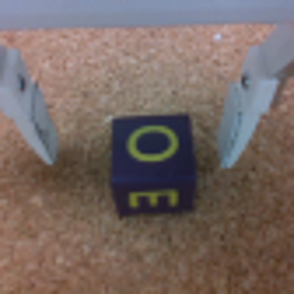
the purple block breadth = 0.032 m
